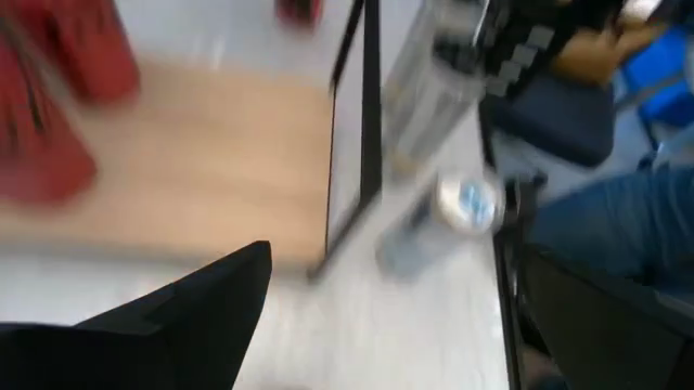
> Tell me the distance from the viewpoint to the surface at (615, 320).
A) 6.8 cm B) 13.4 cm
A)
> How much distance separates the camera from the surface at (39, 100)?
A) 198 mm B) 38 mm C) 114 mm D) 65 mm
A)
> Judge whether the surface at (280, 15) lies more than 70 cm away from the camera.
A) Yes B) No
B)
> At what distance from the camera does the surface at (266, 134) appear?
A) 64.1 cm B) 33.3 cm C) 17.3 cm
B)
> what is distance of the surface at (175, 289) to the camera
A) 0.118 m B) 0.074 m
B)
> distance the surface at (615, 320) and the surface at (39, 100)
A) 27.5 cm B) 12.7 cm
A)
